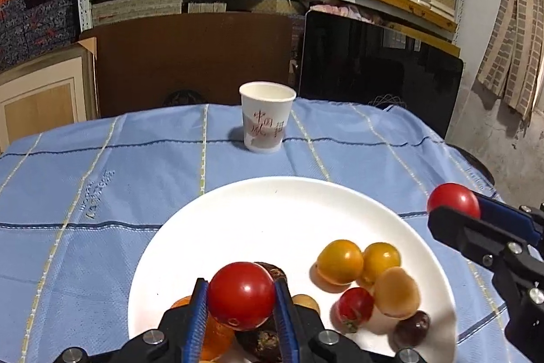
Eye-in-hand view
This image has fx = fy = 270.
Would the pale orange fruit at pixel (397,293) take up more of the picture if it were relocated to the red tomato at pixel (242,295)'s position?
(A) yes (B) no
A
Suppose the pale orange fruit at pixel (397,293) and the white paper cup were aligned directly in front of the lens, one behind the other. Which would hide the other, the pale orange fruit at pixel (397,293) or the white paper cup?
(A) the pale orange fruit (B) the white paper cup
A
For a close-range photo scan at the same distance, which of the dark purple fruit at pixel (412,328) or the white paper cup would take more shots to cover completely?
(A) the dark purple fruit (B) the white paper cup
B
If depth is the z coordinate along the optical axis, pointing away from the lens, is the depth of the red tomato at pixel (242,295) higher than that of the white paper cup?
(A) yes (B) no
B
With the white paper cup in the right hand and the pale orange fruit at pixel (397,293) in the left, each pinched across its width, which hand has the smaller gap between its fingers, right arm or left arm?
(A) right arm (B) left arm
B
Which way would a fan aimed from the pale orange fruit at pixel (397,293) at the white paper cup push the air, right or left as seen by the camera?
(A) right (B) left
B
